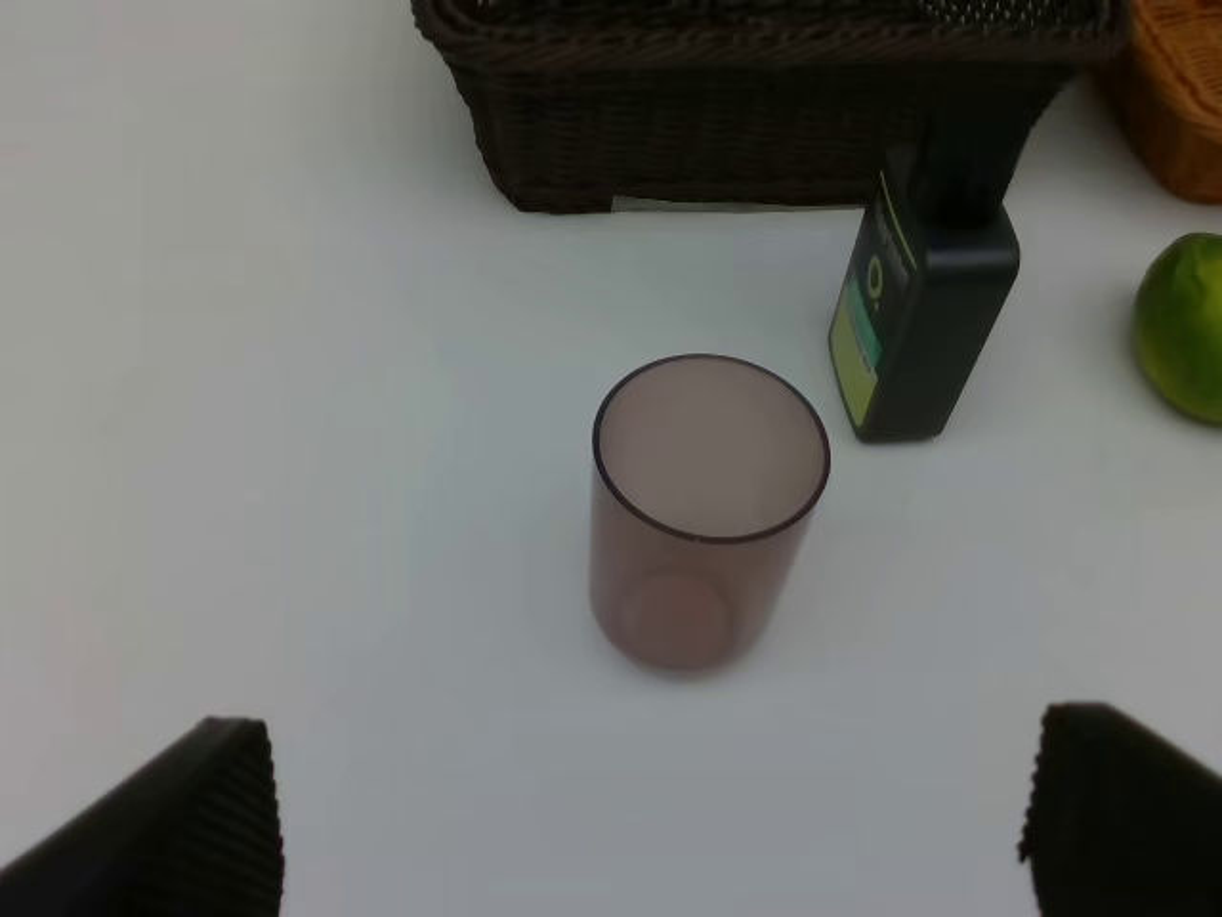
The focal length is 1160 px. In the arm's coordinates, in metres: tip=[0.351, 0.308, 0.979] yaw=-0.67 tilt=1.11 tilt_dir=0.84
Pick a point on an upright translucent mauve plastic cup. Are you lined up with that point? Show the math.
Upright translucent mauve plastic cup: at (701, 547)
Spot straight below the gripper: below the picture
Offset right in the picture ~ 0.035 m
Offset up in the picture ~ 0.133 m
Picture right, in the arm's axes = (cos(yaw), sin(yaw)) = (cos(-0.67), sin(-0.67)) = (0.784, -0.621)
Picture up, in the arm's axes = (-sin(yaw), cos(yaw)) = (0.621, 0.784)
Move = offset right * picture right + offset up * picture up = 0.035 * (0.784, -0.621) + 0.133 * (0.621, 0.784) = (0.110, 0.083) m
Goal = tip + move = (0.351, 0.308) + (0.110, 0.083) = (0.461, 0.391) m
Distance to move = sqrt(0.110**2 + 0.083**2) = 0.138 m
Lined up (within 0.02 m)? 0.138 >= 0.02, so no
